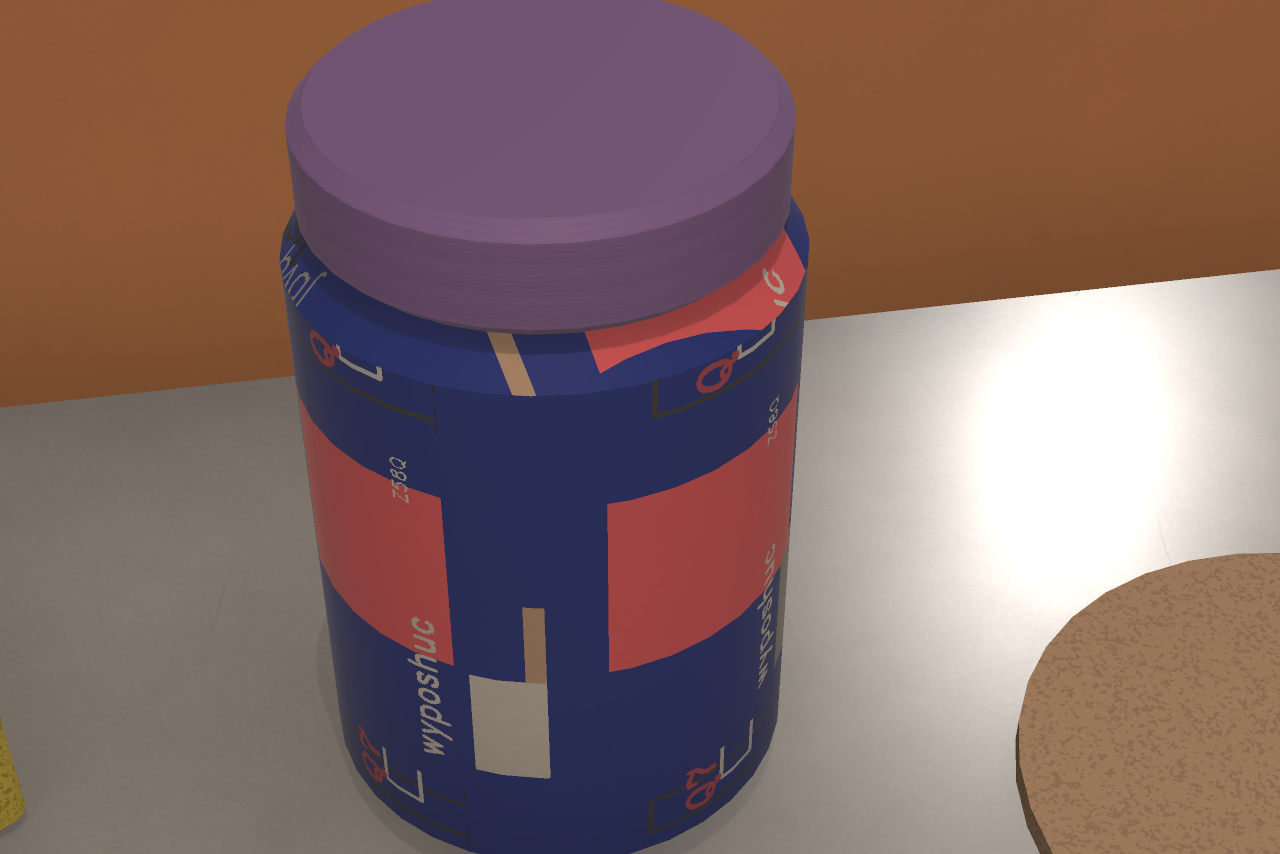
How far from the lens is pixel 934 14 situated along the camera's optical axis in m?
0.337

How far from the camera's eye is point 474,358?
21.4 cm

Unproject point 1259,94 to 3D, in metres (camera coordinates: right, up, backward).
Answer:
(0.115, 0.062, -0.361)

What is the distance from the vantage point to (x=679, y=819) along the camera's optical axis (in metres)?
0.264

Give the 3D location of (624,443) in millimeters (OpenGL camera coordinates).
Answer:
(-2, -2, -219)

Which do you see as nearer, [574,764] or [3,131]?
[574,764]

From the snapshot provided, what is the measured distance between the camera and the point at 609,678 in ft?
0.793

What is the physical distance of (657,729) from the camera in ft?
0.822

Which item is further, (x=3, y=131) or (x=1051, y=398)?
(x=1051, y=398)

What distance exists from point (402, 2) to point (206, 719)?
0.390 ft

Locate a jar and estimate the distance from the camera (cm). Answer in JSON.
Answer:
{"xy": [549, 410], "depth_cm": 21.5}

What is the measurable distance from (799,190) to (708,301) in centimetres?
13.9

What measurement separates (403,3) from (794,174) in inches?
3.09

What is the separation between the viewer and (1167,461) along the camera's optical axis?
340mm

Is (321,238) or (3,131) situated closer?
(321,238)

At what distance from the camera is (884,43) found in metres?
0.339

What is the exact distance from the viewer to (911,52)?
1.119ft

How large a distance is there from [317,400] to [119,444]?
0.403ft
